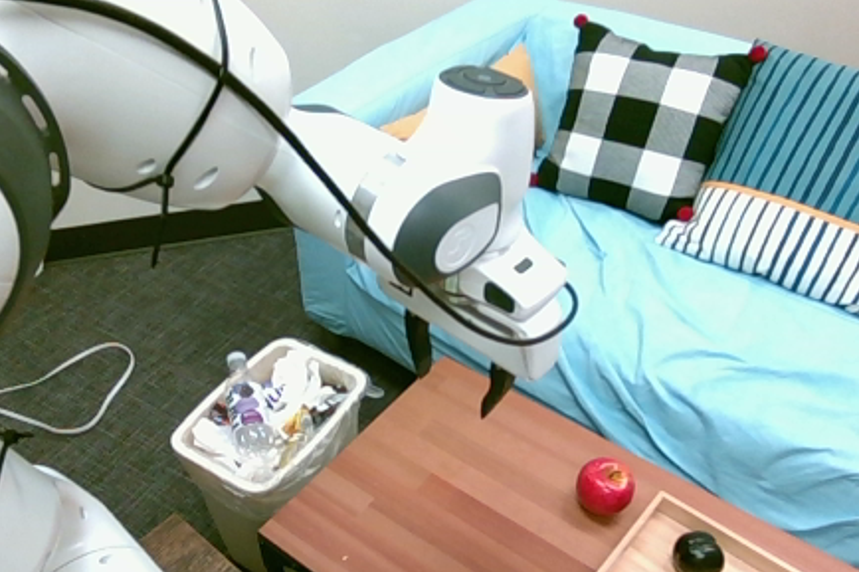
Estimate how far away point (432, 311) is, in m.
0.77
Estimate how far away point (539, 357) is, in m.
0.70
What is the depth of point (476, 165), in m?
0.58
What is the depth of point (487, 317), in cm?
72.2
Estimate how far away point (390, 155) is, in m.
0.57
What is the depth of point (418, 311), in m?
0.80
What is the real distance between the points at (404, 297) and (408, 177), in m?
0.24
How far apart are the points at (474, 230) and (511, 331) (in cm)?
14.7
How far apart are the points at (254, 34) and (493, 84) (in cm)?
27.1
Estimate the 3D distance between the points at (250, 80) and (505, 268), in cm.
35.5
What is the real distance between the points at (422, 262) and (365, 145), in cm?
10.0
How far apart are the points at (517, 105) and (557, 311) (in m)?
0.19
